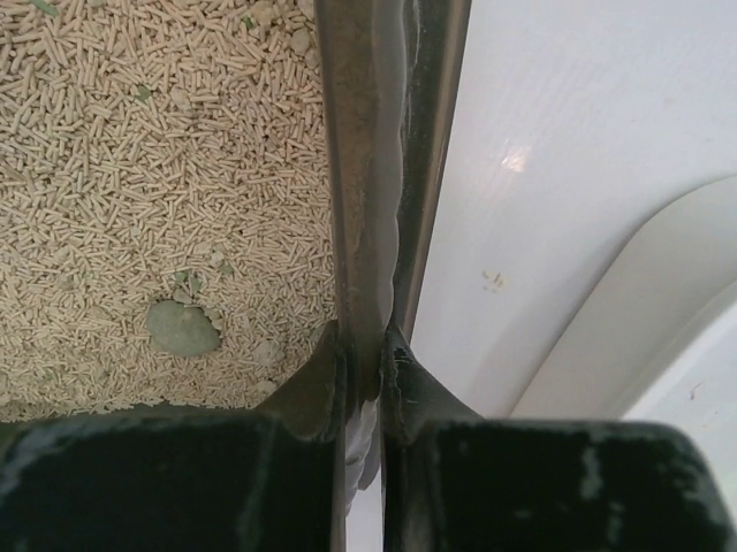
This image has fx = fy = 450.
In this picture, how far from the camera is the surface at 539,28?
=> ~157 millimetres.
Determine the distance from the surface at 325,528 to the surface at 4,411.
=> ~250 millimetres.
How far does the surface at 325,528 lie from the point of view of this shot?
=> ~73 millimetres.
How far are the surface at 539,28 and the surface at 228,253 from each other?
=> ~144 millimetres.
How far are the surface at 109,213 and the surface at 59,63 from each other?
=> ~50 millimetres.
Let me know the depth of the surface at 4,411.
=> ~235 millimetres.
